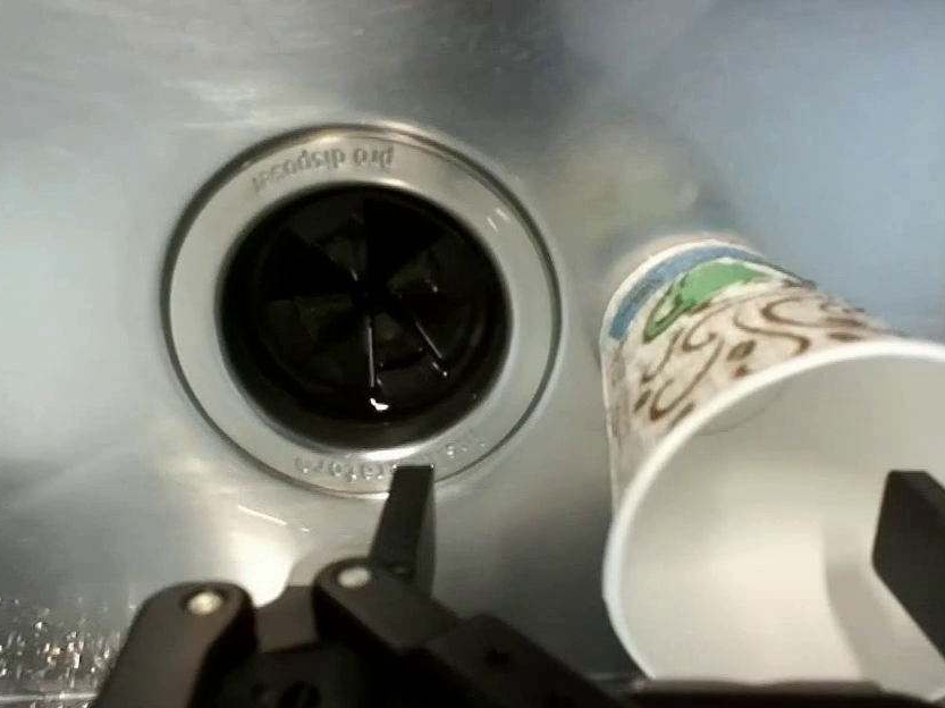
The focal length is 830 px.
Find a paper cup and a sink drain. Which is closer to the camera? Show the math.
Paper cup: pixel (761, 580), depth ≈ 20.3 cm
Sink drain: pixel (363, 296), depth ≈ 27.8 cm
Compare the depths: 20.3 < 27.8
Closer to the camera: paper cup
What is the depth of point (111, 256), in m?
0.23
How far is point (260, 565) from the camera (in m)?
0.29
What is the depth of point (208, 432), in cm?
26.0
